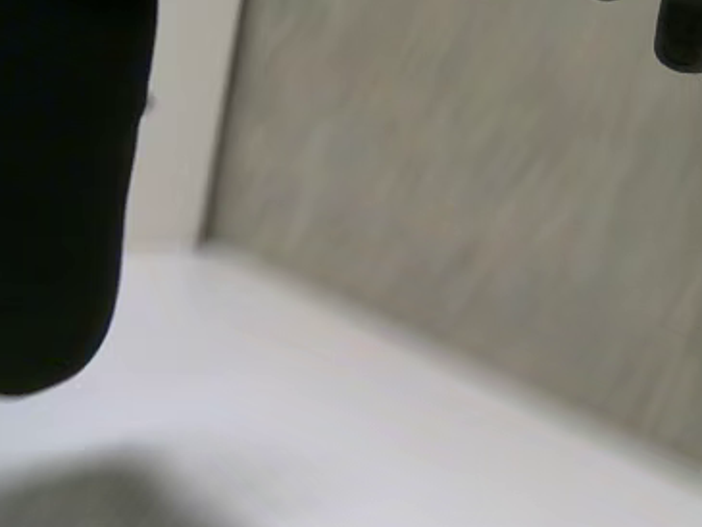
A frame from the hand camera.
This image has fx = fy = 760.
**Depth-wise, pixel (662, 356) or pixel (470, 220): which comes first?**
pixel (662, 356)

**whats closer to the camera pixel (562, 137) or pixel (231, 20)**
pixel (562, 137)

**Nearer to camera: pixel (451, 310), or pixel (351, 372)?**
pixel (351, 372)

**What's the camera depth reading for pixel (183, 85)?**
approx. 0.855 m

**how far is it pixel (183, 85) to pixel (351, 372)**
approx. 0.431 m

